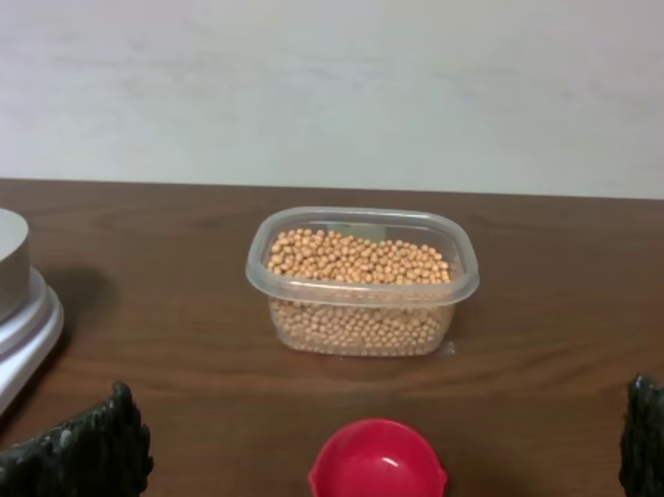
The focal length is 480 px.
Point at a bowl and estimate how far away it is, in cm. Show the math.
Location: (378, 475)
Endpoints: (309, 476), (446, 476)
Apparent size = 446 - 309 = 137 px
Actual size: about 6.7 cm
Depth = focal length * actual size / apparent size = 480 * 6.7 / 137 = 23.5 cm
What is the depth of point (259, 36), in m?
0.519
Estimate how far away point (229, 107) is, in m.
0.557
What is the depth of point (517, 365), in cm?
35.4
